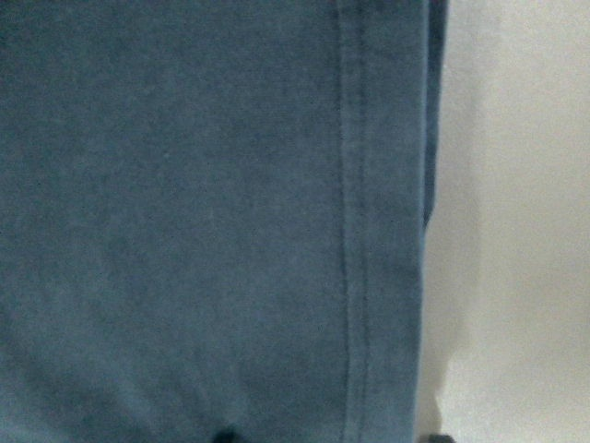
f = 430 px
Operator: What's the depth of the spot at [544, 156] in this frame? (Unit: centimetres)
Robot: 12.8 cm
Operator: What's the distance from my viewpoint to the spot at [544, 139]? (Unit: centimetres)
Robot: 12.7 cm
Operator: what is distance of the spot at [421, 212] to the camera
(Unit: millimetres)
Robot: 119 mm
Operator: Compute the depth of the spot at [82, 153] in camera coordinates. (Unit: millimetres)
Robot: 121 mm
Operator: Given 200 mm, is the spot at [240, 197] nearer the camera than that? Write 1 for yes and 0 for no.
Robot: 1
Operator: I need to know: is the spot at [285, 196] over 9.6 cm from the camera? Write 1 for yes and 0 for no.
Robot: 1
